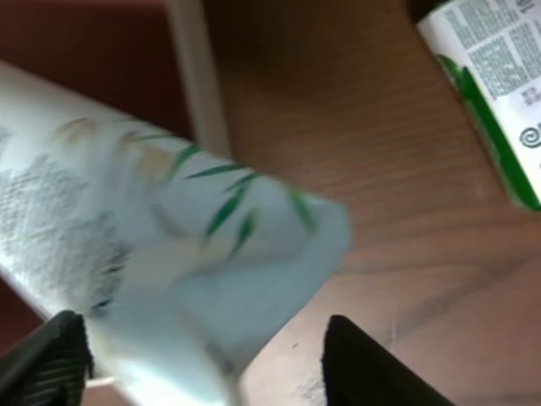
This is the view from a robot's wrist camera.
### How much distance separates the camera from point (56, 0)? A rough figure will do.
19 cm.

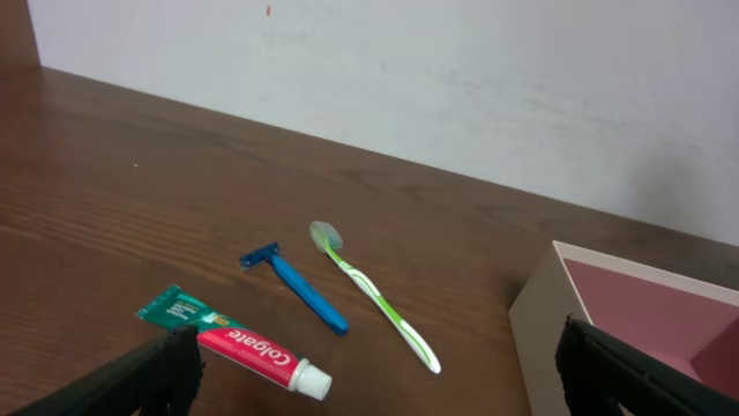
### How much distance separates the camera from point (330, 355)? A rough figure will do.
29 cm.

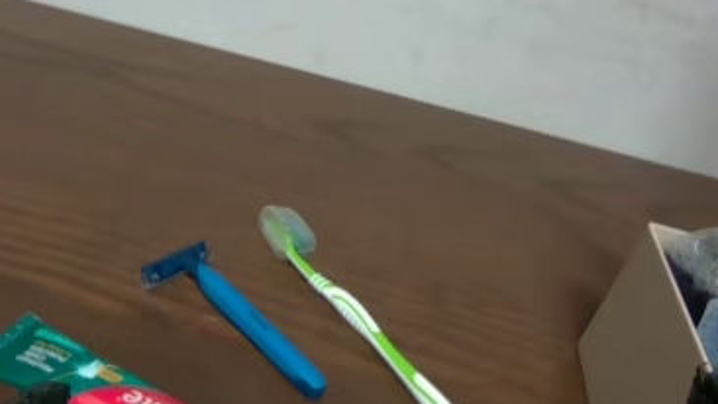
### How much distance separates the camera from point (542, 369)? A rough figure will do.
36 cm.

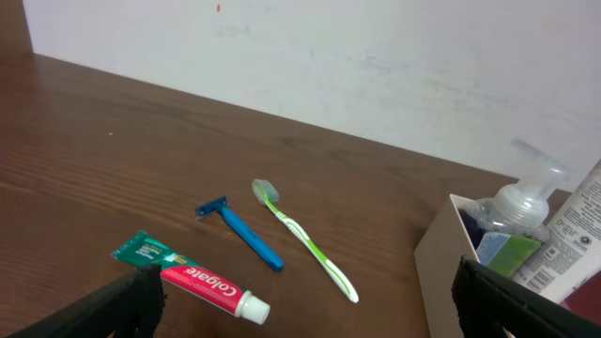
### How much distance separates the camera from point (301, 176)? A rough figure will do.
46 cm.

